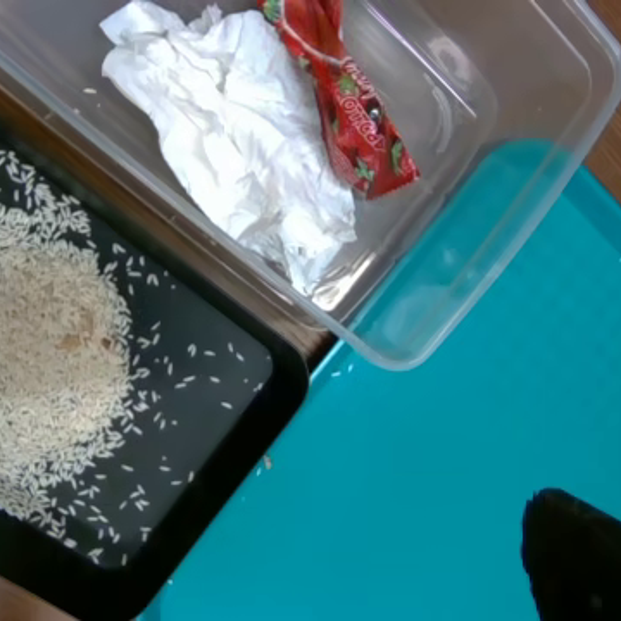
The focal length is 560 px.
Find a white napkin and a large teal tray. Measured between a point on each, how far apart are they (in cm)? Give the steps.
White napkin: at (209, 76), depth ≈ 28.5 cm
Large teal tray: at (589, 394), depth ≈ 39.3 cm
Offset in the image plane ≈ 31.4 cm
Depth offset = 39.3 − 28.5 = 10.8 cm
Distance = √(offset in the image plane² + depth offset²) = √(31.4² + 10.8²) = 33.2 cm
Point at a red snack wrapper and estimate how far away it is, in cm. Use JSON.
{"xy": [370, 157], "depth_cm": 29.1}
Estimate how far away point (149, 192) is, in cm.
31.3
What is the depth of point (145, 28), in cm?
28.3
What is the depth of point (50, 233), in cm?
30.8
